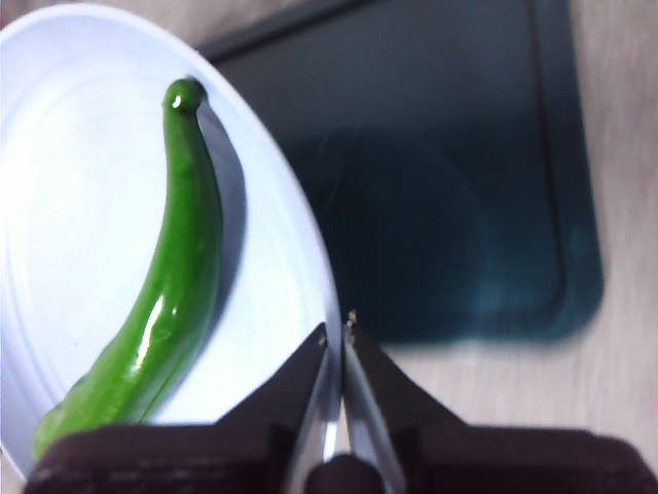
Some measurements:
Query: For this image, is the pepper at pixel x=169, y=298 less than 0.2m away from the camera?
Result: yes
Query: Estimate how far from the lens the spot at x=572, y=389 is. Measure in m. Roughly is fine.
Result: Close to 0.18m.
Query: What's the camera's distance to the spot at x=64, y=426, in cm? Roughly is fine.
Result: Its depth is about 17cm.
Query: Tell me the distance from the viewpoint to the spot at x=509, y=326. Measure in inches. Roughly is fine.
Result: 7in or so.
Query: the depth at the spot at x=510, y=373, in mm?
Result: It's 187mm away.
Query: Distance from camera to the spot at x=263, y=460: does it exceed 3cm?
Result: yes
